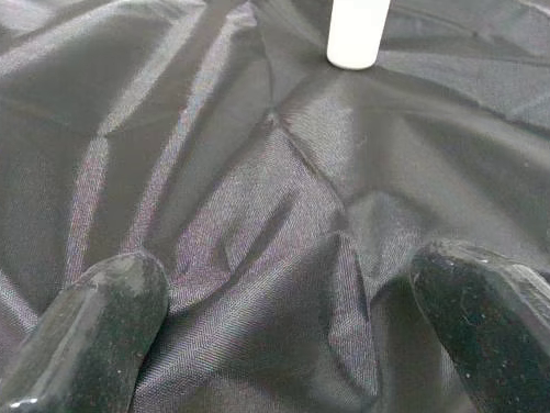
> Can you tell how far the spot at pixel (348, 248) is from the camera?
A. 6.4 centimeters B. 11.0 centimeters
B. 11.0 centimeters
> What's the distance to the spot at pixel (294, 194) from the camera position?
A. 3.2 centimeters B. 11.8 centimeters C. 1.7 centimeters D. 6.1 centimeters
B. 11.8 centimeters
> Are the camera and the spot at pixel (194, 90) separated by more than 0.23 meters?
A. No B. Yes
A. No
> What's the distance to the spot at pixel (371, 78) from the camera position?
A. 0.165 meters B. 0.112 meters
A. 0.165 meters
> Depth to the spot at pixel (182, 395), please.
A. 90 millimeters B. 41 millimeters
A. 90 millimeters
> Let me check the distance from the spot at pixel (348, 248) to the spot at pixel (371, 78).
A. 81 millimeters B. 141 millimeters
A. 81 millimeters
